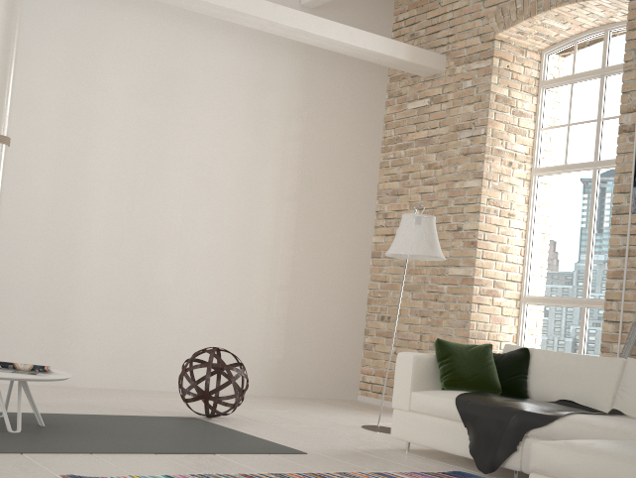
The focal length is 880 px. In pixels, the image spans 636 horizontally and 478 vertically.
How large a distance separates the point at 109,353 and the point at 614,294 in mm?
4396

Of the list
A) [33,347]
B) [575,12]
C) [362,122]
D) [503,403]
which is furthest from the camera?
[362,122]

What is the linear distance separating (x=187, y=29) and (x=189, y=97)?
664 millimetres

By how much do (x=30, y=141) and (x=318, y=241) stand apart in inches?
129

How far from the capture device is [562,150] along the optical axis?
29.2ft

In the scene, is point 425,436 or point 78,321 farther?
point 78,321

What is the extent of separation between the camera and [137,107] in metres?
8.28

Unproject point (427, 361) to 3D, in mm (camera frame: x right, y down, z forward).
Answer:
(739, 837, 6129)

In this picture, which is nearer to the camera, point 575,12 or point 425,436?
point 425,436

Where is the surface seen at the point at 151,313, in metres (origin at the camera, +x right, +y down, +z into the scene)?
(-1.60, 0.71, 8.32)

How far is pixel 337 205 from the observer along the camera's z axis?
31.7 ft

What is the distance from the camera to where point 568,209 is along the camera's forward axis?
8747 mm

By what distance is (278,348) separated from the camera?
30.1ft

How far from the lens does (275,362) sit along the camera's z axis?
360 inches

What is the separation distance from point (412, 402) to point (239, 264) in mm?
3346

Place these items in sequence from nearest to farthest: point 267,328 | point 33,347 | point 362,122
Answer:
point 33,347 < point 267,328 < point 362,122

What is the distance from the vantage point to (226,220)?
8.83m

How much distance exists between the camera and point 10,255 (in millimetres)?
7529

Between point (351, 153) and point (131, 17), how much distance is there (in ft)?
9.31

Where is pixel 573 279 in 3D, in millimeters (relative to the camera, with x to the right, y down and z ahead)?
(2364, 382, 8586)

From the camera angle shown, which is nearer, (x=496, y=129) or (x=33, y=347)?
(x=33, y=347)

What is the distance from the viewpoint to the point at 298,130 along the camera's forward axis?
9.37m

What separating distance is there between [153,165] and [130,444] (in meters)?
3.93
